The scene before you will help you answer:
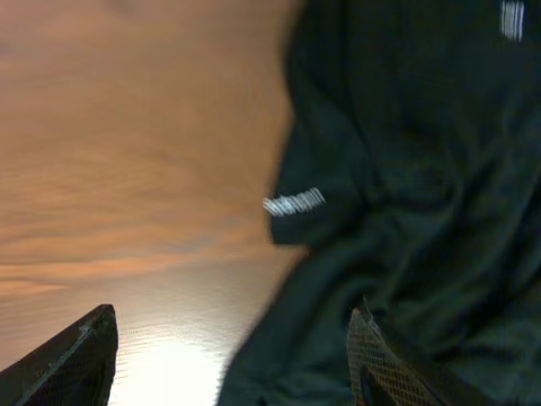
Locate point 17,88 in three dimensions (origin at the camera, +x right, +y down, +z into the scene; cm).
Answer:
(-24.5, -11.1, 32.9)

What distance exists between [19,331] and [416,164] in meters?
0.39

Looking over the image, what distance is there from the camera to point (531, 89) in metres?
0.33

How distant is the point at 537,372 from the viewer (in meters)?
0.32

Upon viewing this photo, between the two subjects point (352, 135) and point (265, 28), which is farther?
point (265, 28)

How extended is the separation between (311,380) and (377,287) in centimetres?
9.7

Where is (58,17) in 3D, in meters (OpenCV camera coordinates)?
(-0.207, -0.181, 0.334)

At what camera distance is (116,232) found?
1.065 feet

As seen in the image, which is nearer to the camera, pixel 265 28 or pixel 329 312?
pixel 329 312

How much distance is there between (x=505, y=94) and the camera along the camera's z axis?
33.0 cm

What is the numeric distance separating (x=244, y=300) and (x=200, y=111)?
177 millimetres

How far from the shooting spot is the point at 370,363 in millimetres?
83

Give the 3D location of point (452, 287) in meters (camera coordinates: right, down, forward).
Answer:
(0.148, 0.069, 0.316)

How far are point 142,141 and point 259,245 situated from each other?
14.5 centimetres

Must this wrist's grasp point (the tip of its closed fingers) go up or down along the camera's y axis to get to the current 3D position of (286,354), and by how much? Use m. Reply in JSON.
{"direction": "down", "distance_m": 0.097}

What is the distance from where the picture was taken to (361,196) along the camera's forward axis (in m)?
0.32

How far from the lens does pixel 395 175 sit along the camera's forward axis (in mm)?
315

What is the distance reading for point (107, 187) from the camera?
327 millimetres

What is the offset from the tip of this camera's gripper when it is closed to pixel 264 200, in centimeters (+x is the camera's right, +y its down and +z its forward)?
(0.4, -3.7, 23.6)

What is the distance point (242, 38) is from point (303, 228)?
184 mm

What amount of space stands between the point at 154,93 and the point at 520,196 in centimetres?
32.7

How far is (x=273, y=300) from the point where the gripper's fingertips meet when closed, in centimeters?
23.8

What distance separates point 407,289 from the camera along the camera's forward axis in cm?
31.7

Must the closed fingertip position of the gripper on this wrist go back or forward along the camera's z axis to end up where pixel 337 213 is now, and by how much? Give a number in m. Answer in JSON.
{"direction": "forward", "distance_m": 0.228}
